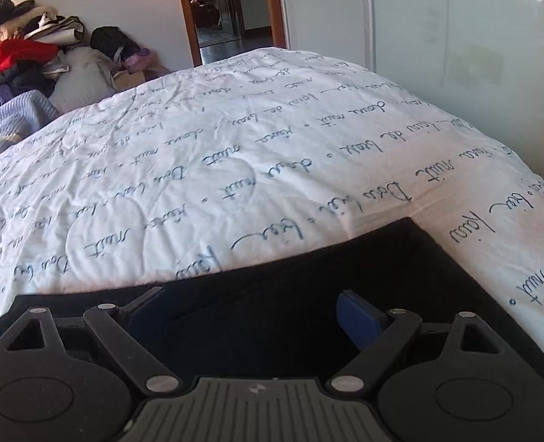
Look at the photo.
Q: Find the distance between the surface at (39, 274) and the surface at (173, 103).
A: 327 millimeters
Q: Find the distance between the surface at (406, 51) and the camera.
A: About 664 millimeters from the camera.
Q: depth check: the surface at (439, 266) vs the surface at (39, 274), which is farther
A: The farther one is the surface at (39, 274).
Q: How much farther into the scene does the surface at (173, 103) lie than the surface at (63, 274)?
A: By about 227 millimeters.
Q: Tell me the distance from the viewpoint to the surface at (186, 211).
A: Its depth is about 258 millimeters.
